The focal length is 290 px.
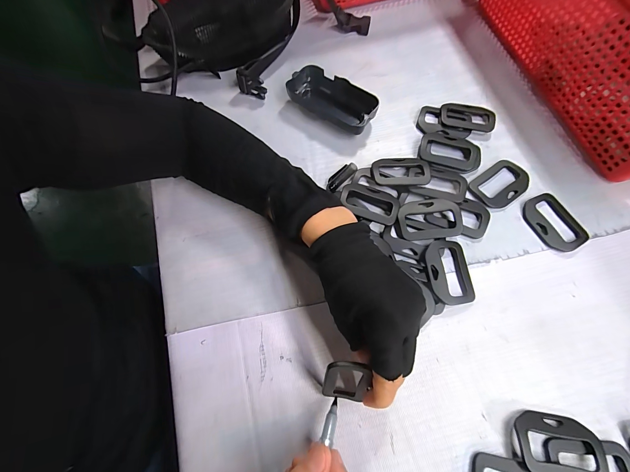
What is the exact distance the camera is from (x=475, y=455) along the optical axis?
22.4 cm

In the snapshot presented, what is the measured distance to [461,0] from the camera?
16.96 inches

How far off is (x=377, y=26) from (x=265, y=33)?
171mm

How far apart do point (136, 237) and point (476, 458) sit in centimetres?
128.3

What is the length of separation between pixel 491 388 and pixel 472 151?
0.777 ft

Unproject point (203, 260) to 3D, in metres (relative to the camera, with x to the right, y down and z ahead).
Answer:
(-0.114, 0.025, 0.291)

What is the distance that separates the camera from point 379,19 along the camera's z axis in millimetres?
416

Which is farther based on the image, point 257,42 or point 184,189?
point 257,42

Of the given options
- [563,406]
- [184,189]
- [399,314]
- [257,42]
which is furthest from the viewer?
[257,42]

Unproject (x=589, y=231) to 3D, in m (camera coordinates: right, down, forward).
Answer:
(0.276, -0.005, 0.287)

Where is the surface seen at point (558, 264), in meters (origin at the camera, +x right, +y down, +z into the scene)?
(0.237, 0.027, 0.277)

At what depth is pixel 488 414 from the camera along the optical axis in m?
0.234

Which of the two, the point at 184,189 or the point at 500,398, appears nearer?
the point at 500,398

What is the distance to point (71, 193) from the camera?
1.064 m

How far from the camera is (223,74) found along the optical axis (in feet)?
1.253

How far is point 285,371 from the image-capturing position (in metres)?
0.251

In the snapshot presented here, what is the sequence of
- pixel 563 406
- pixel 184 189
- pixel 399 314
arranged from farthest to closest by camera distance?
pixel 184 189
pixel 563 406
pixel 399 314

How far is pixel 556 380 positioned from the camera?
242mm

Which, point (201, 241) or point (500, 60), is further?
point (500, 60)

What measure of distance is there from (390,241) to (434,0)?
40.7 cm

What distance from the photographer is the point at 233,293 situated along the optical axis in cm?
27.6

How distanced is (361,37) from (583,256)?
1.247ft

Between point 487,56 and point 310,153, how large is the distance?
0.927 ft
